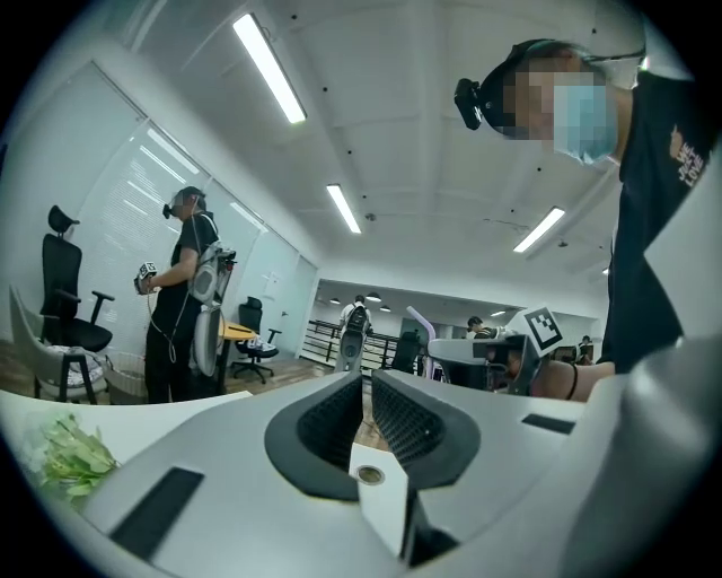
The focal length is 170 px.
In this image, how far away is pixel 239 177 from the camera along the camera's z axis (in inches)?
73.92

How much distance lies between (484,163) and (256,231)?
12.526 feet

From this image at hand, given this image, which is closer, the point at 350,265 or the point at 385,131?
the point at 385,131

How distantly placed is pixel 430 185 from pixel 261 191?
2969 mm

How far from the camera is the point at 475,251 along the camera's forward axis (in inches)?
149.43

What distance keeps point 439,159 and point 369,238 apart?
2624 millimetres

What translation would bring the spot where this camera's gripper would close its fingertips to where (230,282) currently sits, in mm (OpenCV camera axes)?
(-1909, -113, 1990)

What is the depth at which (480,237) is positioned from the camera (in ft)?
11.89

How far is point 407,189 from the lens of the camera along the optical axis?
9.857ft

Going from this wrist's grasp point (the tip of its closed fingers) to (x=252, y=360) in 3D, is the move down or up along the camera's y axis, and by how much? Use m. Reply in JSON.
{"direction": "down", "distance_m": 1.055}

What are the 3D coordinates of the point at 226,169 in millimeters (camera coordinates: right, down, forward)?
(-1830, -1577, 1646)

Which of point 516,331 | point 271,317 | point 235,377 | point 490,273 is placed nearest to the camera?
point 516,331

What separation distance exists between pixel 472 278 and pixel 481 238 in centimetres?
105.7

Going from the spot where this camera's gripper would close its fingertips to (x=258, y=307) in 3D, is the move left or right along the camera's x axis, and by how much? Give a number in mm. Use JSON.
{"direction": "left", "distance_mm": 1691}

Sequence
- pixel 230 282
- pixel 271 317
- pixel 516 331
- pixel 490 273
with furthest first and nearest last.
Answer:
pixel 490 273
pixel 271 317
pixel 230 282
pixel 516 331

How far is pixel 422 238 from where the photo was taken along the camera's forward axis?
4204 millimetres

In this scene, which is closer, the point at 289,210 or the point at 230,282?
the point at 230,282

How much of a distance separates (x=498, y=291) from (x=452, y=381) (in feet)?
14.55

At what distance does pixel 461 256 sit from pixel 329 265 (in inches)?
133.91

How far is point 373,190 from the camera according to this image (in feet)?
10.58

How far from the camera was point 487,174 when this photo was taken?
214.8 centimetres

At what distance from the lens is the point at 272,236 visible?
2743 millimetres

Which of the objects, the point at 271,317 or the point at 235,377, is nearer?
the point at 235,377

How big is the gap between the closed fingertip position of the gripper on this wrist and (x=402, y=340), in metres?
3.34

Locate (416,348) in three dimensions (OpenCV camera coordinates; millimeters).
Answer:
(1013, 1142, 2971)

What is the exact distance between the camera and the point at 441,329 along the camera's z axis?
249.93 inches

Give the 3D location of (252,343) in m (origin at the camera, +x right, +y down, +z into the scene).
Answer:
(-1.518, 0.786, 2.041)
